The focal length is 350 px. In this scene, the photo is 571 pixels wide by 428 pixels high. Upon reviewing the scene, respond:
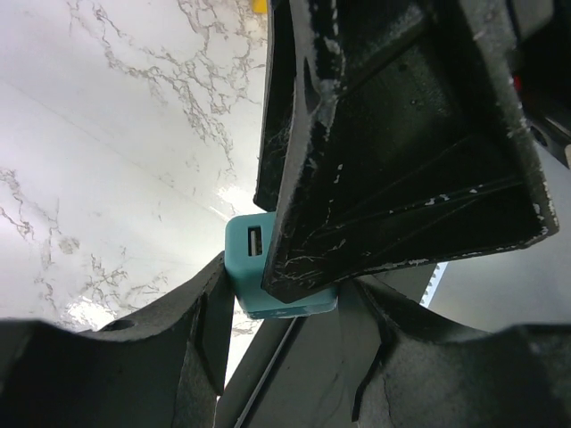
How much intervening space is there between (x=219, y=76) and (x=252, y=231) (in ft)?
0.74

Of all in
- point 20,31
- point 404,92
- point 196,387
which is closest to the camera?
point 196,387

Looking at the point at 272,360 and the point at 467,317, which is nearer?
the point at 272,360

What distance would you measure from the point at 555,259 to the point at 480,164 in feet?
1.72

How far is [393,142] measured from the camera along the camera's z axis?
0.07 m

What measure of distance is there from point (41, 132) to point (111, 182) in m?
0.06

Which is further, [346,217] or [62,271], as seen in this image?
[62,271]

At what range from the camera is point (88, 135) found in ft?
0.88

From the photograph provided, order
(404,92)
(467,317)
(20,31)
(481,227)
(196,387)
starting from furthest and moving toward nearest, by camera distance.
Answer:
(467,317) > (20,31) > (481,227) > (404,92) > (196,387)

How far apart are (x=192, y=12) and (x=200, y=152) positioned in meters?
0.12

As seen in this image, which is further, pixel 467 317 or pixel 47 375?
pixel 467 317

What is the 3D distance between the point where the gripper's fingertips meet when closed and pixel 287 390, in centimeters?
5.6

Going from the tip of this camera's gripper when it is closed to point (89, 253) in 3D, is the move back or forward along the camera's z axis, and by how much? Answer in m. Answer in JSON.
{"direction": "forward", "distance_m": 0.116}

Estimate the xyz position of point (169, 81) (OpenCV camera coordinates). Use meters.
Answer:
(-0.101, -0.112, 0.292)

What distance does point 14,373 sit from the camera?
0.104 feet

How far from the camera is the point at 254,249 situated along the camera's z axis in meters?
0.12

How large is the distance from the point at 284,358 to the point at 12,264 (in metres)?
0.24

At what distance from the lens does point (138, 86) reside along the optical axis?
11.09 inches

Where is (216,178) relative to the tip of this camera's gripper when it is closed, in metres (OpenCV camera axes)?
(-0.063, -0.050, 0.155)

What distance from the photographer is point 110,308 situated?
0.27m

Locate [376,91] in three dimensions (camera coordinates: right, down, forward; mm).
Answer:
(16, -23, 64)

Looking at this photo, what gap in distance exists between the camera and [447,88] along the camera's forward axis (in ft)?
0.21

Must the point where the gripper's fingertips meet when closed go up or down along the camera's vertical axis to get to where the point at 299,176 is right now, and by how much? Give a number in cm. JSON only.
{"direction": "up", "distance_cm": 2.7}

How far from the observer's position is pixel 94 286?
0.27 metres

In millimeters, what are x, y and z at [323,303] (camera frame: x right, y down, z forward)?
(8, 22, 89)

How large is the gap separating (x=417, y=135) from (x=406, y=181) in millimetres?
12

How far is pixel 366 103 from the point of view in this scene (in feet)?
0.22
